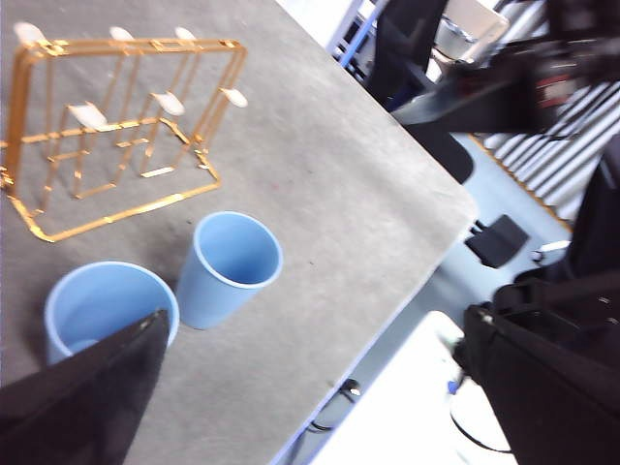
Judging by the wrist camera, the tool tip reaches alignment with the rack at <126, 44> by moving up.
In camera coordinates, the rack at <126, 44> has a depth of 397 mm.
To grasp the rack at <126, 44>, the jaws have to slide left.
